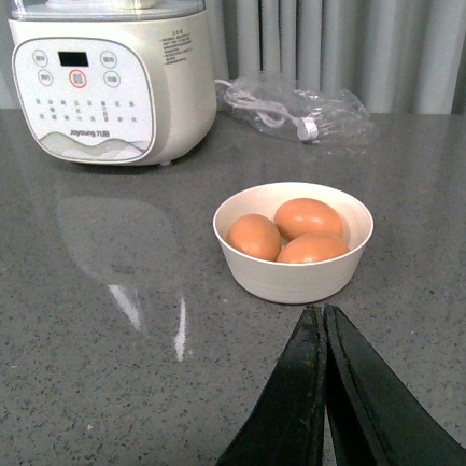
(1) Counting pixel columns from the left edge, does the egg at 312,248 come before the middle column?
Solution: no
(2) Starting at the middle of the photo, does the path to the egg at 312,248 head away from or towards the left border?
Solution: away from
